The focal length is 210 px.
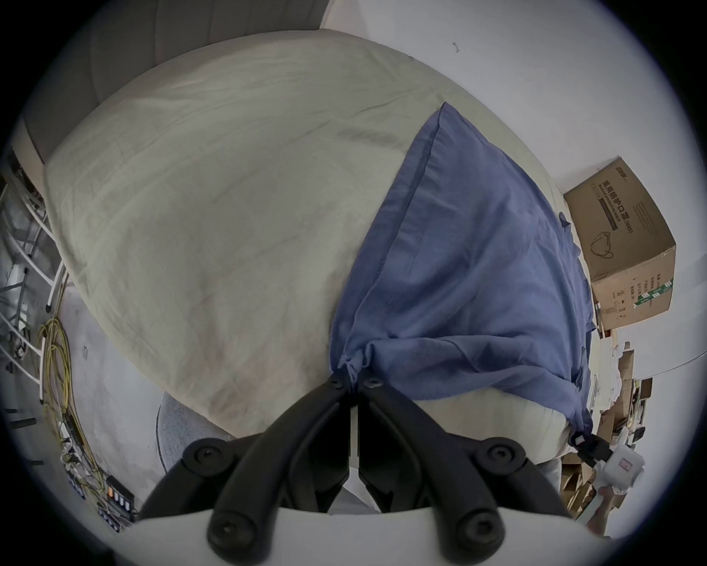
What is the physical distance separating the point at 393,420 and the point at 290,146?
190 mm

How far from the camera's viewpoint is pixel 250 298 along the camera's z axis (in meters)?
0.104

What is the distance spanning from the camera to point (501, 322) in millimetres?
147

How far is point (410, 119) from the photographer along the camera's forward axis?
0.219 meters

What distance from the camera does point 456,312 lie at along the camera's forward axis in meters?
0.139

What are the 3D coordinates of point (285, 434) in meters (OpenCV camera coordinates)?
(-0.022, 0.049, 0.055)

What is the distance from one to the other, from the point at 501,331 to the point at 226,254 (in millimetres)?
207

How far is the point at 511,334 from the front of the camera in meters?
0.144

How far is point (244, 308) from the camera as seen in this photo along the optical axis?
102 mm

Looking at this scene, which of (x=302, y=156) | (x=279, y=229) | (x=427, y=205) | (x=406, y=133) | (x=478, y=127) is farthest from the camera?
(x=478, y=127)

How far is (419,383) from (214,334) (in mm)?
121

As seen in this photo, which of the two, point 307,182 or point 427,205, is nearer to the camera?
point 307,182

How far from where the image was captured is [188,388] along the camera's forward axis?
0.260 feet

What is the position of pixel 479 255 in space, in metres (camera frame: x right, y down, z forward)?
(0.114, -0.025, 0.166)

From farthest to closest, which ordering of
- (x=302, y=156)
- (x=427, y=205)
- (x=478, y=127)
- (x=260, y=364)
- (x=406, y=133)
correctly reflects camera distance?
(x=478, y=127), (x=406, y=133), (x=427, y=205), (x=302, y=156), (x=260, y=364)

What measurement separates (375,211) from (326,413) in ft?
0.427

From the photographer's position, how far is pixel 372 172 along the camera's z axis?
0.159m

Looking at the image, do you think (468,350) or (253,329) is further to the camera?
(468,350)

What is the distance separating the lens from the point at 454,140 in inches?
8.96

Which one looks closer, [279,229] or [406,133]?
[279,229]

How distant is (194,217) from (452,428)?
22.9cm

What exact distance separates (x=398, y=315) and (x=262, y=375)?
0.086 meters

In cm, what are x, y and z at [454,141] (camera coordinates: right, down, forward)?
(14.0, -19.8, 22.6)
